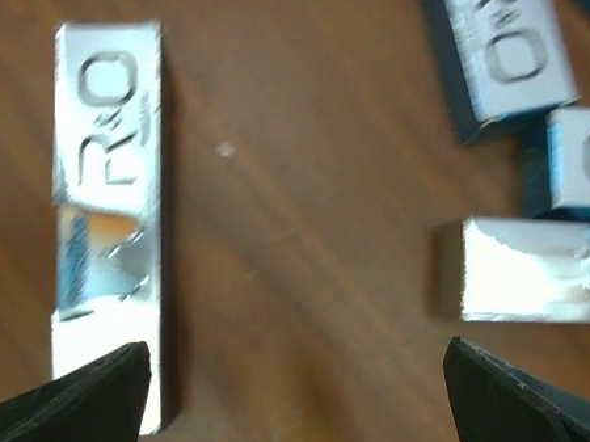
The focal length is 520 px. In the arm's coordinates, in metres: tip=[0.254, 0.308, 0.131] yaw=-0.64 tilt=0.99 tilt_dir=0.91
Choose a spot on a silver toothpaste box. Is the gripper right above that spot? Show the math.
Silver toothpaste box: at (496, 38)
Going straight down, the gripper lands at: (290, 349)
Offset right in the picture ≈ 0.095 m
Offset up in the picture ≈ 0.144 m
Picture right, in the arm's axes = (cos(yaw), sin(yaw)) = (cos(-0.64), sin(-0.64)) = (0.802, -0.597)
Picture up, in the arm's axes = (-sin(yaw), cos(yaw)) = (0.597, 0.802)
Move = offset right × picture right + offset up × picture up = 0.095 × (0.802, -0.597) + 0.144 × (0.597, 0.802) = (0.162, 0.059) m
Goal = tip + move = (0.254, 0.308) + (0.162, 0.059) = (0.416, 0.367) m
Distance to move = √(0.162² + 0.059²) = 0.172 m
Lined up (within 0.02 m)? 0.172 ≥ 0.02, so no
